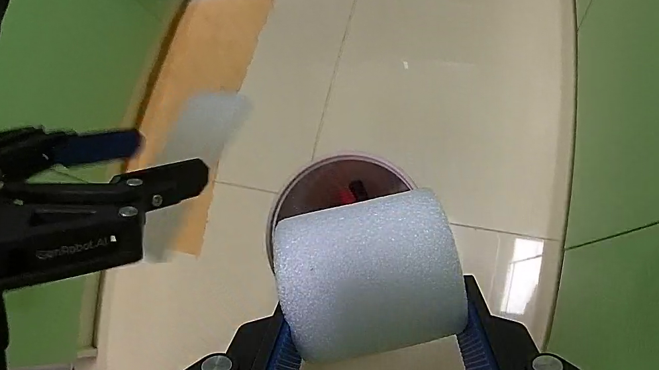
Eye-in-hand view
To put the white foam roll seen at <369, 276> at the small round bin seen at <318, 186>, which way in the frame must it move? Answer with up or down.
up
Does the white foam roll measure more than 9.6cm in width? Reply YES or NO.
NO
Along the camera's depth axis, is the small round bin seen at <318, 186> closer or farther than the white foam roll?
farther
